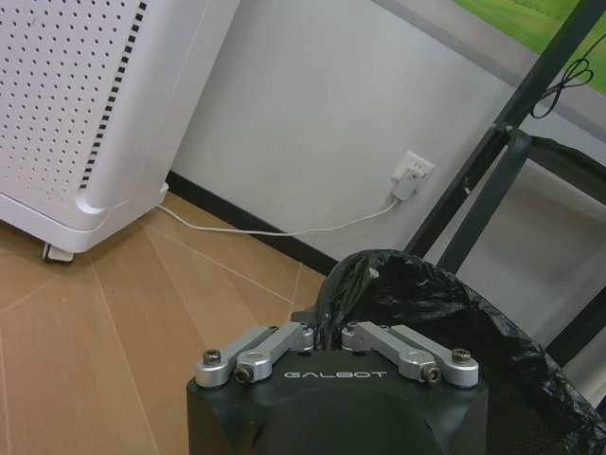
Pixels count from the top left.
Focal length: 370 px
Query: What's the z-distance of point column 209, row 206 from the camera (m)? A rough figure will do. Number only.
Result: 1.08
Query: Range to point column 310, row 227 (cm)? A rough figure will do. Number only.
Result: 110
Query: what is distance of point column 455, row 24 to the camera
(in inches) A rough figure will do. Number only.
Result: 35
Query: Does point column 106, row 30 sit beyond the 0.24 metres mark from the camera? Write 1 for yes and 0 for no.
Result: 1
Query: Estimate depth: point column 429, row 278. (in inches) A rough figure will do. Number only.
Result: 10
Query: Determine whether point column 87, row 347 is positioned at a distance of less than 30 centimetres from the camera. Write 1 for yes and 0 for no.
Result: 0
